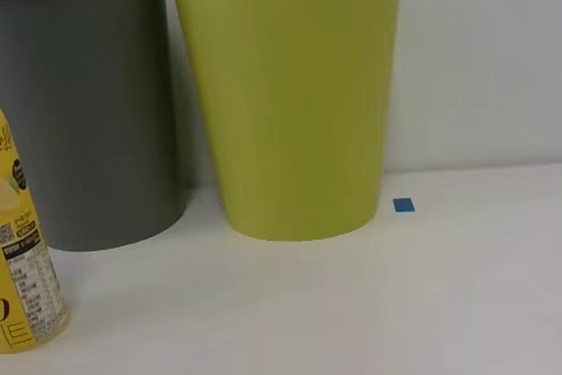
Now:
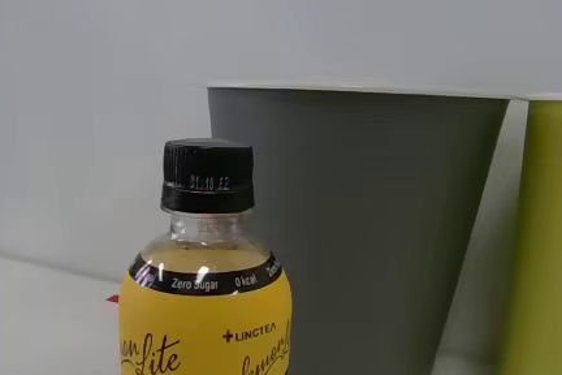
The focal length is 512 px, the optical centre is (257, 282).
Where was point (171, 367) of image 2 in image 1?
out of view
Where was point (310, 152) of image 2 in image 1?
[20, 37]
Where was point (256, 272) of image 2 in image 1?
out of view
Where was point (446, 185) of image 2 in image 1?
[126, 44]
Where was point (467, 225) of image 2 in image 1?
[160, 74]
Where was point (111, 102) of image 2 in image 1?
out of view
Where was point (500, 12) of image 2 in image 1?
out of view
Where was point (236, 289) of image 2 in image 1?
out of view
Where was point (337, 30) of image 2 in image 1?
out of view
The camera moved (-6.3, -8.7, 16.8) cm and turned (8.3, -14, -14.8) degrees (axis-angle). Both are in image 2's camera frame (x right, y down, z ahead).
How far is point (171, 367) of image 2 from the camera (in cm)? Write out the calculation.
In image 1: out of view, so can't triangulate
Depth: about 16.4 cm
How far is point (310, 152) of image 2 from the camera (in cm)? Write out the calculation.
In image 1: (20, 37)
Lens distortion: small
Corrected for the turn = (20, 37) rotated by (-8.3, 14, 14.8) degrees = (218, 104)
Shift in x = 218 - 310 = -92 px
Pixels from centre = 218 - 257 = -39 px
Depth = (focal length * move right - pixels from centre * move ahead) / shift = (512 * (-6.3) - (-39) * 16.8) / (-92) = (-3225.6 - (-655.2)) / (-92) = -2570.4 / (-92) = 27.9 cm
